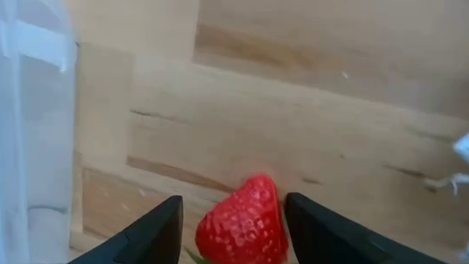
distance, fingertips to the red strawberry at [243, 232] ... 16mm
